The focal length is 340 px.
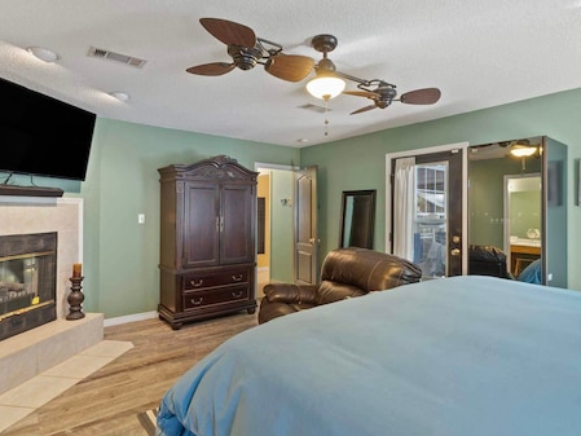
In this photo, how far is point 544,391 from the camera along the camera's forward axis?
3.06 feet

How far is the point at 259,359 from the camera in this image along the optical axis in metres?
1.21

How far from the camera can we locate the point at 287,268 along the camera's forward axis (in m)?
6.27

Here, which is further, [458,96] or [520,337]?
[458,96]

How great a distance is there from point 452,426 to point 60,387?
302 cm

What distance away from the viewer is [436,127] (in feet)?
13.2

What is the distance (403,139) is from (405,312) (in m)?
3.23

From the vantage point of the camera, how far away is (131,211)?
13.9ft

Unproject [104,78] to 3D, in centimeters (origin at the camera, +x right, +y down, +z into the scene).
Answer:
(-155, -117, 280)

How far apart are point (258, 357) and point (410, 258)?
3.37 m

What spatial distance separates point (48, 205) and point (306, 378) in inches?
134

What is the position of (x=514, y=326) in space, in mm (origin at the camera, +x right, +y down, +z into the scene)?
(938, 453, 1439)

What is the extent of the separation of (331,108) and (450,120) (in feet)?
4.73

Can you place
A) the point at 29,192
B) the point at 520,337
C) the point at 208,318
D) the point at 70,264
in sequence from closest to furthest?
the point at 520,337, the point at 29,192, the point at 70,264, the point at 208,318

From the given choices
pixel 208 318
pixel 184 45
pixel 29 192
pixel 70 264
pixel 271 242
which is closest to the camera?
pixel 184 45

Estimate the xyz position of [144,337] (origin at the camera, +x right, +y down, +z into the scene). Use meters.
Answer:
(-1.60, 1.30, 3.77)

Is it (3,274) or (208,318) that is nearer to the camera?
(3,274)

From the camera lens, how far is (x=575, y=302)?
1.80 meters

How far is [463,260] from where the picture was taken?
11.8ft

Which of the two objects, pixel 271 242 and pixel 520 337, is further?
pixel 271 242

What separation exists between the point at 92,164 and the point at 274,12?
304cm

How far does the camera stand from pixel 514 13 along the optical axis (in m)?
1.84

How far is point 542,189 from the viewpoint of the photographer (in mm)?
2754
